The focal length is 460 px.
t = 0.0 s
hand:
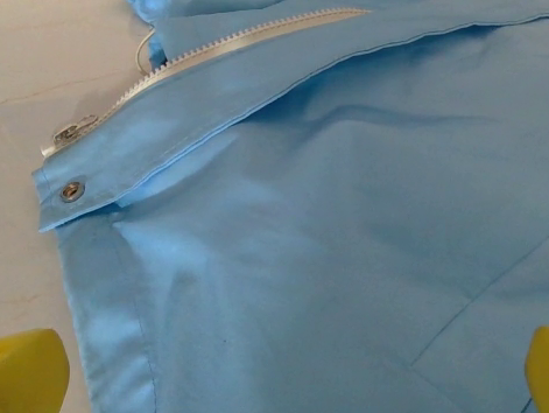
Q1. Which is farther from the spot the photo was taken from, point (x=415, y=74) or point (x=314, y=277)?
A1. Point (x=415, y=74).

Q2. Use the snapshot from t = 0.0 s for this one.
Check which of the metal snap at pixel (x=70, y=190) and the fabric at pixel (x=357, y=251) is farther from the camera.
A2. The metal snap.

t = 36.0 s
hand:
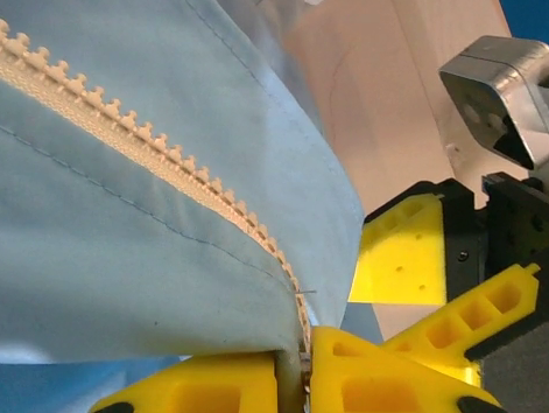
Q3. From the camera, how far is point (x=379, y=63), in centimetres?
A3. 54.4 cm.

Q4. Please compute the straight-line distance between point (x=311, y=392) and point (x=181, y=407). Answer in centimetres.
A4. 1.9 cm.

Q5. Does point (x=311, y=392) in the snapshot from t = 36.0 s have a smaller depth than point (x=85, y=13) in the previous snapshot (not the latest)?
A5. Yes.

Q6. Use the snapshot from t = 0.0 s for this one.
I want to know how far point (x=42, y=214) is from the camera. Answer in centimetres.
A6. 21.4 cm.

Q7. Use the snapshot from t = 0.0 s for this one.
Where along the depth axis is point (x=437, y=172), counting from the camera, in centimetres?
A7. 19.0 cm.

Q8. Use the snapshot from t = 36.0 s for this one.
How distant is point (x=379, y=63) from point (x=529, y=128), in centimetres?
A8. 42.3 cm.

